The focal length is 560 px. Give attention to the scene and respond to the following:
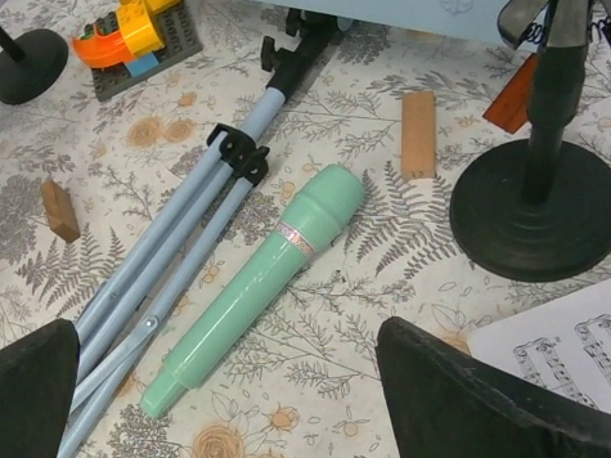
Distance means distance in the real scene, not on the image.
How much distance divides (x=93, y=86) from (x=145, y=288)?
0.30m

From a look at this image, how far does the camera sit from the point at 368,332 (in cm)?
40.5

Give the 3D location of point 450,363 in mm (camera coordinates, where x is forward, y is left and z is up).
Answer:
(107, -27, -25)

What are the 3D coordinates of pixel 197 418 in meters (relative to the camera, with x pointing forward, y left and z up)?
(0.403, 0.081, -0.142)

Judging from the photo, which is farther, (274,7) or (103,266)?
(274,7)

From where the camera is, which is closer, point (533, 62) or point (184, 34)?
point (533, 62)

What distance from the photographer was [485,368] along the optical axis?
107mm

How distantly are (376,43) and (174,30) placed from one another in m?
0.23

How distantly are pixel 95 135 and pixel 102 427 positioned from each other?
0.31 meters

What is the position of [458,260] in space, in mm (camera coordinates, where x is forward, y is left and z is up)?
(415, -108, -23)

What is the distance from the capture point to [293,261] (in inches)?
16.36

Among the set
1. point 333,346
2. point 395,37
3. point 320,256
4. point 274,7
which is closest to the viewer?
point 333,346

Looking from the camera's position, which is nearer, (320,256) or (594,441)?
(594,441)

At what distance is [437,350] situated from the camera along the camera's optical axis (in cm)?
11.5

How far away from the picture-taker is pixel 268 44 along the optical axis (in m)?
0.50

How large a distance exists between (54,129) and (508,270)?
1.591ft

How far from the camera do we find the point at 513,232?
39.7 centimetres

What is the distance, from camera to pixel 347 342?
1.329 feet

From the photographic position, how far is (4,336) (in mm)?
482

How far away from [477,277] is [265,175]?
188 mm

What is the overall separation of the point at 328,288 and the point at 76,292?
233mm

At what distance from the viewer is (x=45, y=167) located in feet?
1.89

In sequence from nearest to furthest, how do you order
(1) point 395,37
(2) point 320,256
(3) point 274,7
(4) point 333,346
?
(4) point 333,346 → (2) point 320,256 → (1) point 395,37 → (3) point 274,7
